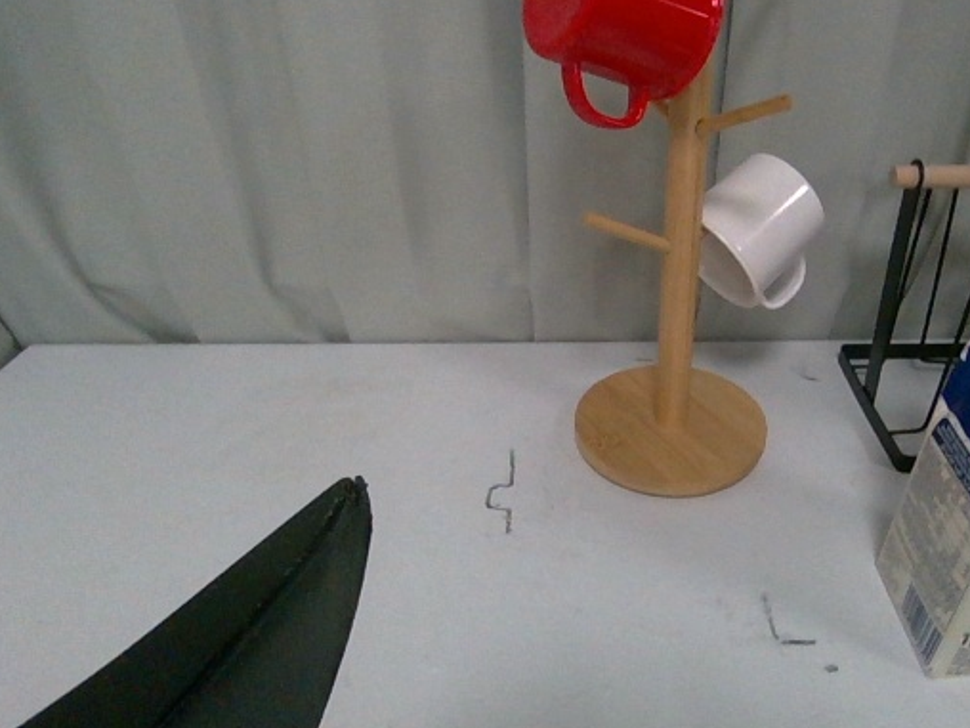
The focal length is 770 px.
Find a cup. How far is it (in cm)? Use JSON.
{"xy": [764, 209], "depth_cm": 43.6}
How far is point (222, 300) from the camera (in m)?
0.563
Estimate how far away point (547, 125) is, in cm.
47.6
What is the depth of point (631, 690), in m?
0.349
